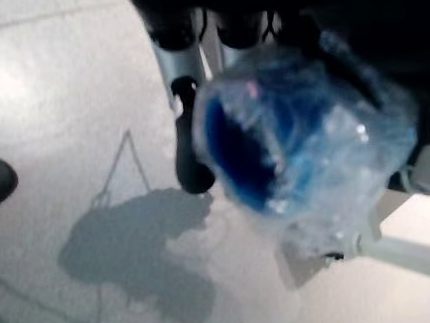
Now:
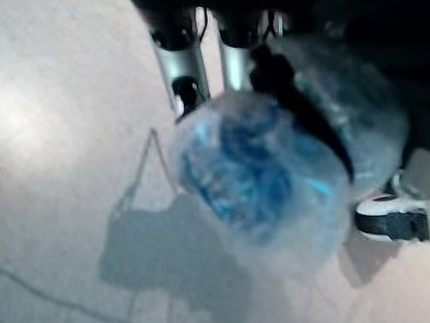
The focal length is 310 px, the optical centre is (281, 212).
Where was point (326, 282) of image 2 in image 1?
[266, 284]
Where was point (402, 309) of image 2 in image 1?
[327, 312]
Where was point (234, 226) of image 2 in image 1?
moved
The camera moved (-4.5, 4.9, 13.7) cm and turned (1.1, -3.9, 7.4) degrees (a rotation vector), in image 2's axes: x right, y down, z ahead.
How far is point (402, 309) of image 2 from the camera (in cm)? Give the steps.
Same point in image 1: (327, 312)
Lens distortion: small
Corrected for the turn = (327, 312) rotated by (-1.1, 3.9, -7.4) degrees = (362, 312)
Shift in x = 362 − 402 = -40 px
Pixels from centre = 362 − 281 = 81 px
Depth = (focal length × move right − pixels from centre × move ahead) / shift = (310 × (-4.5) − 81 × 13.7) / (-40) = (-1395 − 1109.7) / (-40) = -2504.7 / (-40) = 62.6 cm
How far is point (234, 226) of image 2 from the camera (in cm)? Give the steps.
Same point in image 1: it moved, so can't triangulate
Depth ≈ 7.5 cm
